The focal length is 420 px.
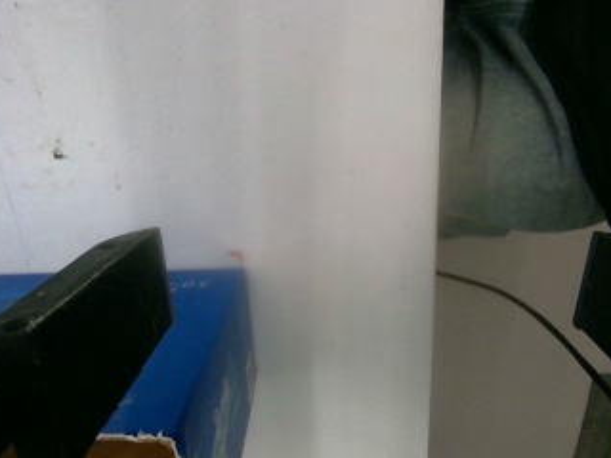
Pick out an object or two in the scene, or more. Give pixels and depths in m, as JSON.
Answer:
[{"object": "carton", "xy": [203, 363], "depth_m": 0.202}]

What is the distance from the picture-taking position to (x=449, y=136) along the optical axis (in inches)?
14.31

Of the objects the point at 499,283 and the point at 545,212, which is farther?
the point at 499,283

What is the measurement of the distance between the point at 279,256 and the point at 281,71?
0.420 ft

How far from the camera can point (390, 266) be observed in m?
0.31

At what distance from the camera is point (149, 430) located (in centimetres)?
15.9

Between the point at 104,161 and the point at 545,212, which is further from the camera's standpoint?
the point at 545,212

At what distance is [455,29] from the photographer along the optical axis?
38.4 cm

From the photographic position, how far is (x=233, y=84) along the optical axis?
27.2 centimetres

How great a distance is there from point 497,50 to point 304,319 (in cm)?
29.3

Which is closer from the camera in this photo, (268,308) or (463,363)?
(268,308)

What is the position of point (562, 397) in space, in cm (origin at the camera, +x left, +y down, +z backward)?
(-73.2, 48.2, -113.0)

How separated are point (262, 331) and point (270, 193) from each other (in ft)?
0.36

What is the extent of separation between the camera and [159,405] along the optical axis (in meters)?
0.17

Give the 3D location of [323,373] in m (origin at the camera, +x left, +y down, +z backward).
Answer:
(-0.015, 0.117, -0.336)

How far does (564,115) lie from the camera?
33.9 centimetres

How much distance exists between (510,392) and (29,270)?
1.20m

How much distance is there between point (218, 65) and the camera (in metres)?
0.27
